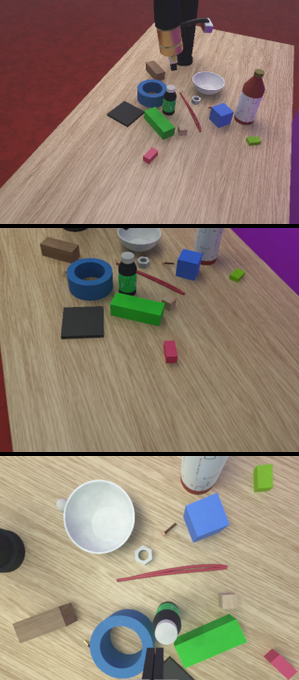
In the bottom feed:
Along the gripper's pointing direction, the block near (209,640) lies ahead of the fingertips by 12.3 centimetres.
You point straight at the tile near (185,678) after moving 4.8 centimetres to the right and 16.5 centimetres down.
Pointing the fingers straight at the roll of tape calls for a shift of 9.0 centimetres to the left and 11.8 centimetres down.
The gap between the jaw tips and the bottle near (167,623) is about 6.7 centimetres.
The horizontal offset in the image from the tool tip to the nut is 4.1 centimetres to the left.
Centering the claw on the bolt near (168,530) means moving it 1.4 centimetres to the right and 11.8 centimetres up.
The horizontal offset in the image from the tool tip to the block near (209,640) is 8.7 centimetres to the right.
